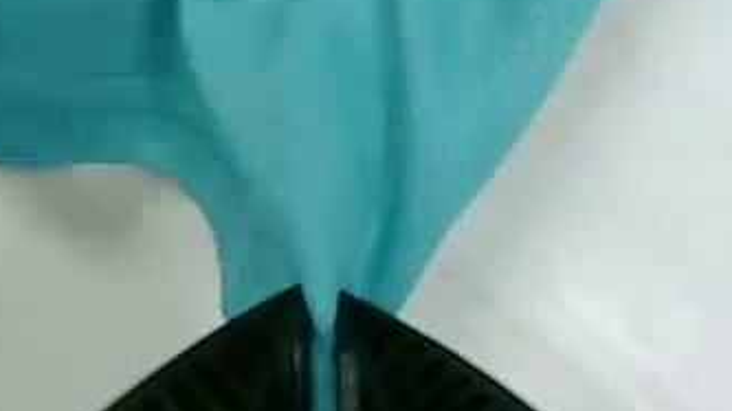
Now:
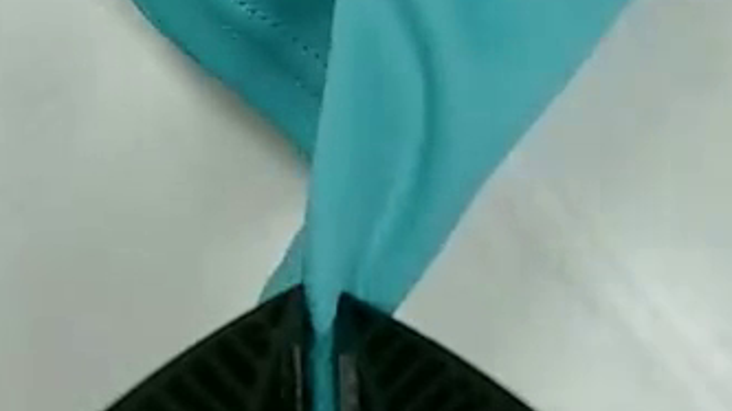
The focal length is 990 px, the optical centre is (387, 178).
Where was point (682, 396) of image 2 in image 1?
[608, 395]
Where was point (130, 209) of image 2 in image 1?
out of view
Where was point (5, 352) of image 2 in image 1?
out of view
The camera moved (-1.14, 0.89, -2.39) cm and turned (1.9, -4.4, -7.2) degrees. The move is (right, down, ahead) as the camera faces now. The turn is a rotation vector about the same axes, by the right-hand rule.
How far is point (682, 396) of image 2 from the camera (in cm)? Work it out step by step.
Same point in image 1: (608, 395)
Lens distortion: small
Corrected for the turn = (608, 395) rotated by (-1.9, 4.4, 7.2) degrees = (659, 466)
Disparity in y = 466 - 396 = 70 px
Pixels from centre = 466 - 178 = 288 px
Depth = (focal length × move down - pixels from centre × move ahead) / disparity = (990 × 0.89 - 288 × (-2.39)) / 70 = (881.1 - (-688.32)) / 70 = 1569.42 / 70 = 22.4 cm
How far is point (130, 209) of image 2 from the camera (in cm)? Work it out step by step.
Same point in image 1: out of view, so can't triangulate
Depth by eye ≈ 26.0 cm
